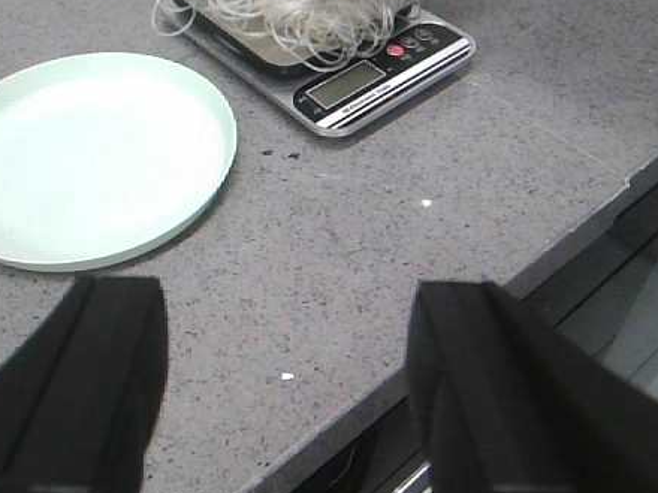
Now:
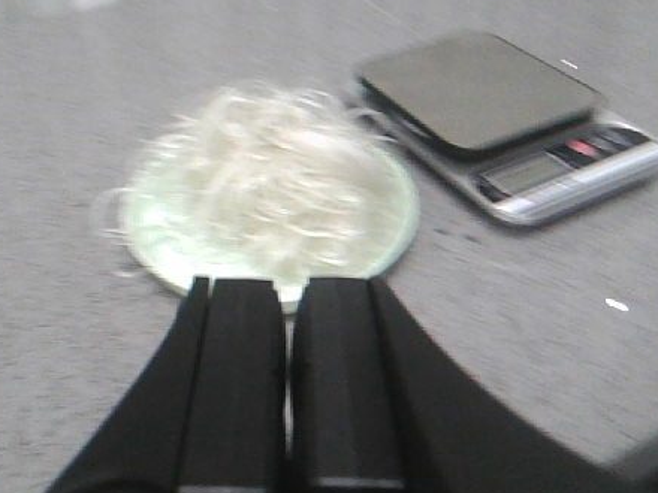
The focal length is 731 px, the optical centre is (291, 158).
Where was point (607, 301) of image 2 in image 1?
[417, 200]
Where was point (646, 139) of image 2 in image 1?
[454, 35]
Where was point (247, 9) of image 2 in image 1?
out of view
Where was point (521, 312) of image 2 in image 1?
[341, 224]
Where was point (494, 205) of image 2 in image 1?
[312, 121]
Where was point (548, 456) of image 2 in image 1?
on the gripper
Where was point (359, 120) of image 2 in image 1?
[181, 41]
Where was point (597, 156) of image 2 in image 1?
[408, 57]
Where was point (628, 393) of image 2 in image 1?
hidden
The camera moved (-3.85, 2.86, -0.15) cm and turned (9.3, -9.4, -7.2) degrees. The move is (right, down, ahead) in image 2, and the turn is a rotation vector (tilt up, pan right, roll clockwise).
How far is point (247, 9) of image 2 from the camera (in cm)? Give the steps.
Same point in image 1: out of view, so can't triangulate
Estimated depth ≈ 77.8 cm
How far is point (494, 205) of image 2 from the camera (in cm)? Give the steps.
Same point in image 1: (312, 121)
Lens distortion: small
With the camera's turn undone = (312, 121) rotated by (-9.3, 9.4, 7.2) degrees = (431, 251)
Disparity in x = 431 - 494 = -63 px
Pixels from centre = 431 - 291 = 140 px
Depth = (focal length · move right - pixels from centre · move ahead) / disparity = (731 · (-3.85) - 140 · (-0.15)) / (-63) = (-2814.35 - (-21)) / (-63) = -2793.35 / (-63) = 44.3 cm
